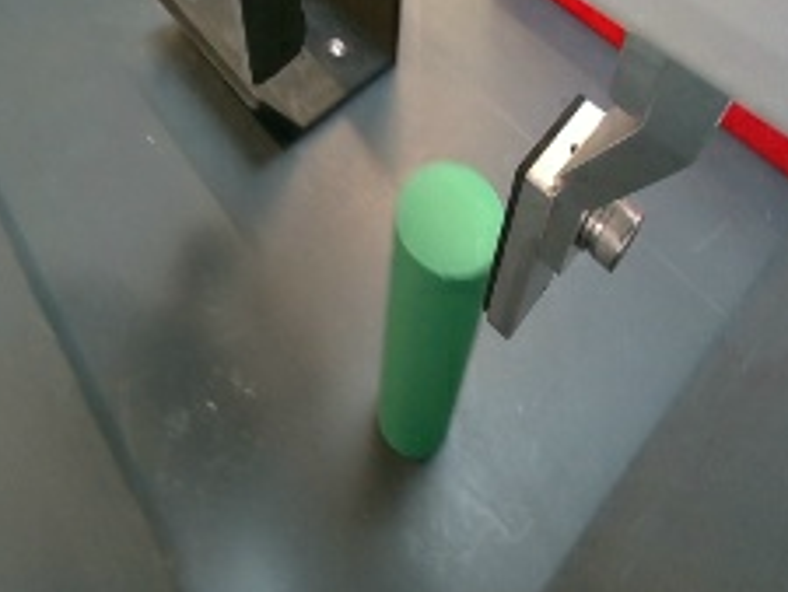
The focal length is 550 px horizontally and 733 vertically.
Set the gripper width for the slim green cylinder peg: how wide is it?
A. 26 millimeters
B. 37 millimeters
C. 53 millimeters
Answer:
A. 26 millimeters
what depth is the slim green cylinder peg at
A. 405 millimeters
B. 158 millimeters
C. 253 millimeters
D. 648 millimeters
Answer:
B. 158 millimeters
How long is the slim green cylinder peg in reality?
A. 60 millimeters
B. 34 millimeters
C. 103 millimeters
Answer:
C. 103 millimeters
